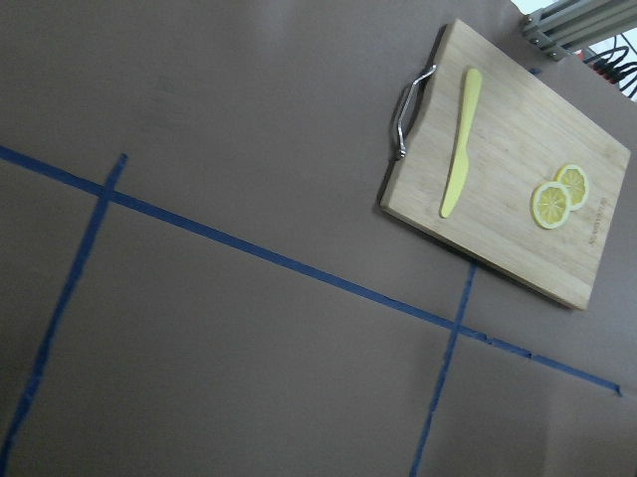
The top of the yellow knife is 0.02 m above the table.
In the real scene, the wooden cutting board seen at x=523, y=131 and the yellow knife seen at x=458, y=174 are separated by 0.11 m, point to point.
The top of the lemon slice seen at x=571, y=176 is 0.02 m above the table.
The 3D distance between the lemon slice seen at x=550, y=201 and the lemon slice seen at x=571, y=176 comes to 0.05 m.
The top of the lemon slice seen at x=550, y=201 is 0.02 m above the table.
